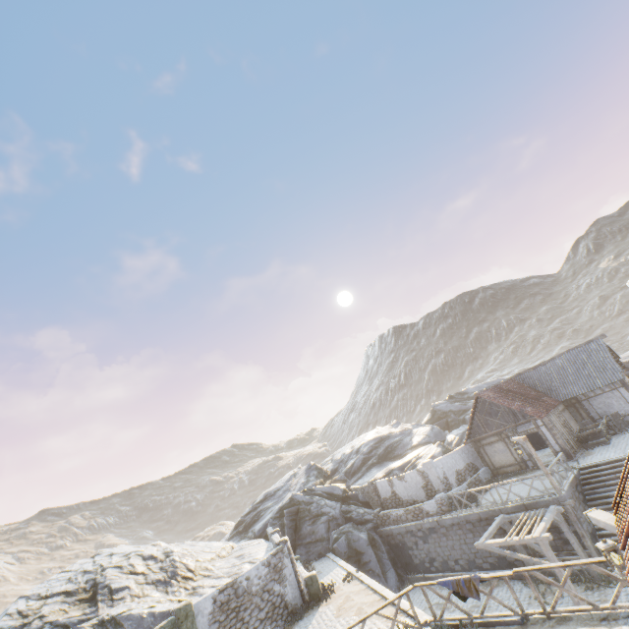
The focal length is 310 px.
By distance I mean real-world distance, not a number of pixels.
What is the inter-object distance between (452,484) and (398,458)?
13.3 m

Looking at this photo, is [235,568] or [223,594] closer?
[223,594]

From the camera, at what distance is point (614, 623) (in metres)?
7.62

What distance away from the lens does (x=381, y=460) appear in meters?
36.0

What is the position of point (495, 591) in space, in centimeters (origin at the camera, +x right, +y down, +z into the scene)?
(973, 1484, 1688)

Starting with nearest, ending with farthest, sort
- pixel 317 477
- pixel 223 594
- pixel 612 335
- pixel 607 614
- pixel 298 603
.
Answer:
pixel 607 614 → pixel 223 594 → pixel 298 603 → pixel 317 477 → pixel 612 335

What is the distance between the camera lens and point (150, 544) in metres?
23.7

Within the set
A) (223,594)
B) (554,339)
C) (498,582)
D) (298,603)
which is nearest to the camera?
(223,594)

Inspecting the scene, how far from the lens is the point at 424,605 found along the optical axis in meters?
18.5

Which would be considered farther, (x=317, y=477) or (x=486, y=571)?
(x=317, y=477)

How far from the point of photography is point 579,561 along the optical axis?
327 inches

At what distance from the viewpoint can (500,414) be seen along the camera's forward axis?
23.2 meters

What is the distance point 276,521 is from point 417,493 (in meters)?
13.0

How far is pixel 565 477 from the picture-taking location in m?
18.1

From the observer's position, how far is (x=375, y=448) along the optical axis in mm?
37875

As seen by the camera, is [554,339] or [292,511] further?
[554,339]

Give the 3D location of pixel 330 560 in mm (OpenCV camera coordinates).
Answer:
(1146, 17405, 22234)

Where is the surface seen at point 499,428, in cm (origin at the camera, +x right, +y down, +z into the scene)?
(1372, 841, 2330)

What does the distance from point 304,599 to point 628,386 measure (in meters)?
25.4

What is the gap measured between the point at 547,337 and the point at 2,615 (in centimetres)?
9736

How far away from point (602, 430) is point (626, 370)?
8.14 metres

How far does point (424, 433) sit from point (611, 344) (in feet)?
153

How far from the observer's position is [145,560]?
21047mm
